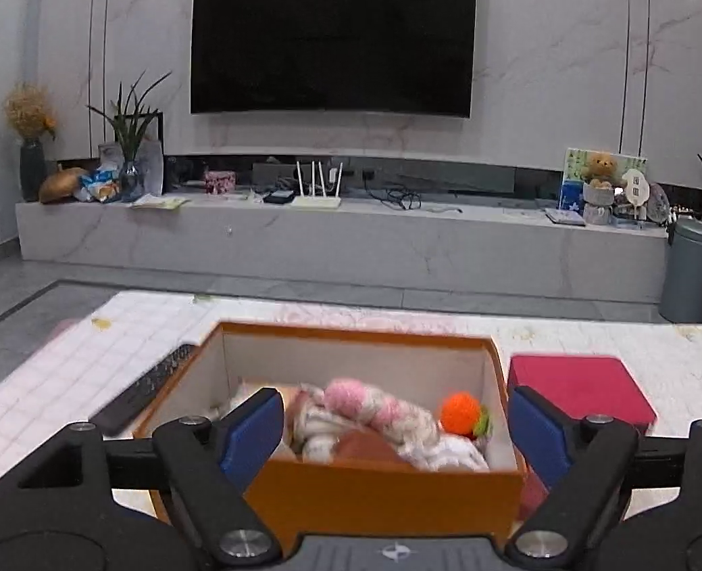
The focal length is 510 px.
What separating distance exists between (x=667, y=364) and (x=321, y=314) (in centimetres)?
56.9

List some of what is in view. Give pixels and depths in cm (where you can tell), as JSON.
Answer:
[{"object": "orange knitted ball", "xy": [462, 415], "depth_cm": 46.9}, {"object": "grey bin", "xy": [692, 270], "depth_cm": 160.9}, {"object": "dark remote control", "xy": [148, 389]}, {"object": "orange box", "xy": [388, 490], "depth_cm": 33.2}, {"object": "long low marble cabinet", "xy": [340, 243], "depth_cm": 201.9}, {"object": "large dark television", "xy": [334, 34], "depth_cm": 187.1}]

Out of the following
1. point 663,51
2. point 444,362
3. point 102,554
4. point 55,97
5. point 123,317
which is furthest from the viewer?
point 55,97

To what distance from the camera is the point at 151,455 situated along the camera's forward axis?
0.297 ft

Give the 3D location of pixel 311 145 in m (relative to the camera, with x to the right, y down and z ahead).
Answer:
(-0.180, -0.607, 2.147)

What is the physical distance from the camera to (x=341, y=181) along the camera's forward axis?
2174 millimetres

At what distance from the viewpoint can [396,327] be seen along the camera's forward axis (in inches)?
31.44

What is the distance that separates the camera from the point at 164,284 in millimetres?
2059

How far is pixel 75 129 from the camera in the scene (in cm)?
225.8

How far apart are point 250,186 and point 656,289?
1855 millimetres

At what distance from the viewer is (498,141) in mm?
2011

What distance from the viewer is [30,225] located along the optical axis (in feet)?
7.368

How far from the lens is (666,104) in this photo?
5.927ft

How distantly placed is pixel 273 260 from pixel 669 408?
1.718 m

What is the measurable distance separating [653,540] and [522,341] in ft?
2.417

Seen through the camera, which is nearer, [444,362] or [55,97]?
[444,362]

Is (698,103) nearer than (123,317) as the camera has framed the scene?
No

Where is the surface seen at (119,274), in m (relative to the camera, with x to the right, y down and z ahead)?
(-1.069, -0.047, 2.161)
